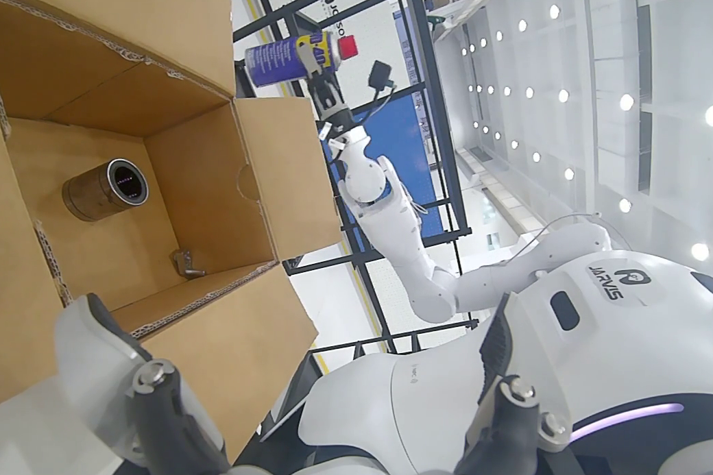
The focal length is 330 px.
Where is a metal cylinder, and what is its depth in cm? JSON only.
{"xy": [115, 186], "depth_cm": 32.5}
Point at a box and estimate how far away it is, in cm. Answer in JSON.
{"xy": [81, 43], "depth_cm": 23.8}
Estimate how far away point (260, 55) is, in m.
0.570
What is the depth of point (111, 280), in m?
0.373
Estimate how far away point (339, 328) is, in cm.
284.7
